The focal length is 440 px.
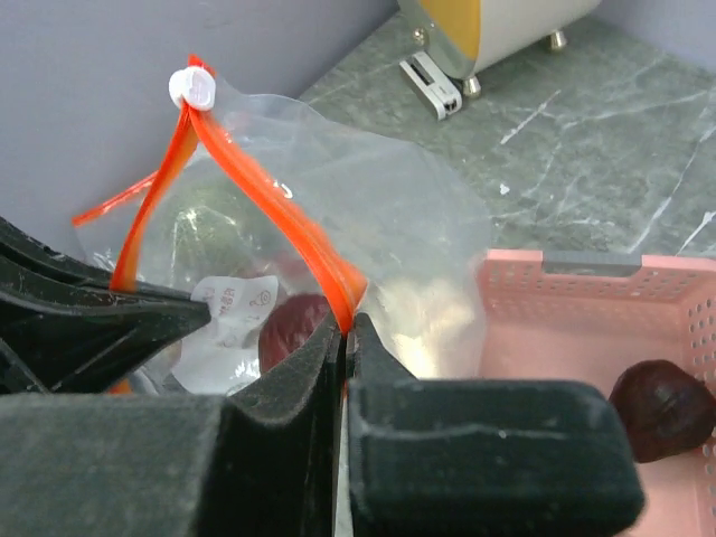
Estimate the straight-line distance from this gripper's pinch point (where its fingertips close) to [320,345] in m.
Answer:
0.044

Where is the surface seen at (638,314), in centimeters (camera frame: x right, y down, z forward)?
(26.8, 4.9, 42.9)

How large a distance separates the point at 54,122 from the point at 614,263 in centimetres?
58.5

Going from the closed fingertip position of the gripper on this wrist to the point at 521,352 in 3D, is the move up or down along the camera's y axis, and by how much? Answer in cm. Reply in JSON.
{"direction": "down", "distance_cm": 7.1}

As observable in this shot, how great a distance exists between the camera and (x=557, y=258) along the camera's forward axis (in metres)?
0.387

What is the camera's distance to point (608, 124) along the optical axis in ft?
1.692

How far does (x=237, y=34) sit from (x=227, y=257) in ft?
0.980

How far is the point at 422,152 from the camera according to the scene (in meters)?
0.555

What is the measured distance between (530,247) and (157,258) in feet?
1.329

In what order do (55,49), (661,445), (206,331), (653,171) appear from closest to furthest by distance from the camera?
(206,331) < (661,445) < (55,49) < (653,171)

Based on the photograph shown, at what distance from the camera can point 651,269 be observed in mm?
371

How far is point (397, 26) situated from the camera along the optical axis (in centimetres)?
65.2

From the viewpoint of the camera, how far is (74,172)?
52.7 cm

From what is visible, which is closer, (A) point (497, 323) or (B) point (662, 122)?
(A) point (497, 323)

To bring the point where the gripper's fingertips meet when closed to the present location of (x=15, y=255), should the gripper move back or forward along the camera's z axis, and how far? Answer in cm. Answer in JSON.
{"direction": "forward", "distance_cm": 2.0}

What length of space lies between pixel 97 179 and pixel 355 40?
0.427 m

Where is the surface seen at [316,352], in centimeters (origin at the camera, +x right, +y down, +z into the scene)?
(-1.2, 2.0, 10.1)

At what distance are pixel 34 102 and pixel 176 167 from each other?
40.9cm

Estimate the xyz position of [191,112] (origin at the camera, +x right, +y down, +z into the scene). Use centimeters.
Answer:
(-6.2, -5.4, 15.6)

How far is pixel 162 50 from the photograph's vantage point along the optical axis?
1.657ft

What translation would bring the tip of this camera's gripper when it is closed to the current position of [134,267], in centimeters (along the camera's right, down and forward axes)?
(-10.6, -1.6, 5.5)

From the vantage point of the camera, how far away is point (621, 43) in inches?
21.78

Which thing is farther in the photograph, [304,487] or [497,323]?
[497,323]

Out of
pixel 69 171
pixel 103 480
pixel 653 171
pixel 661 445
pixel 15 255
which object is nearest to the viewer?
pixel 103 480

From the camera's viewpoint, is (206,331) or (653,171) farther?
(653,171)

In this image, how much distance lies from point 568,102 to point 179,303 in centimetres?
51.6

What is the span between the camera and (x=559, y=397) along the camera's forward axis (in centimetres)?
3.5
